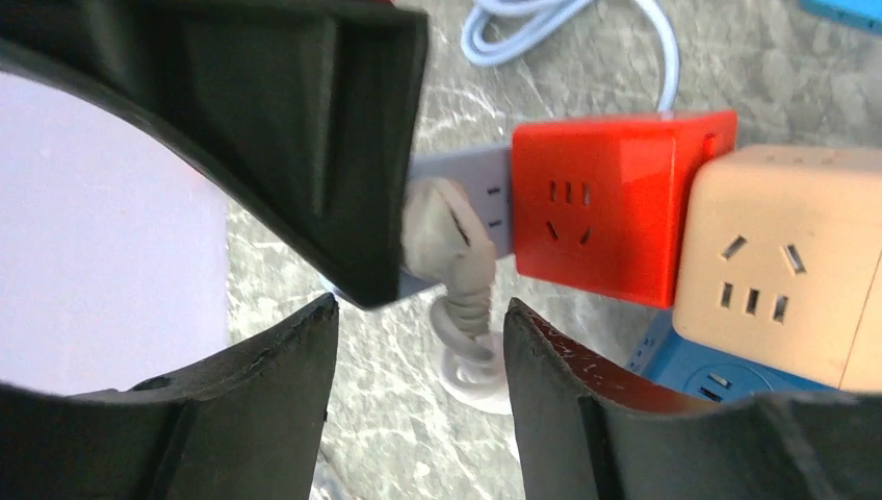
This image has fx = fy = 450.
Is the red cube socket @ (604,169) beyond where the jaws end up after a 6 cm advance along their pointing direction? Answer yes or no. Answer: no
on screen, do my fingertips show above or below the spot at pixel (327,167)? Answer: The fingertips appear below the spot at pixel (327,167) in the frame.
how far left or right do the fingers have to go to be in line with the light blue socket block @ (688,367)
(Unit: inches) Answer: I'd say 3.9 in right.
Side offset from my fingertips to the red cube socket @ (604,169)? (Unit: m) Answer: 0.058 m right or so.
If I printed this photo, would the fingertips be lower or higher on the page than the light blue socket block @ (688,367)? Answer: The fingertips are higher in the photo.
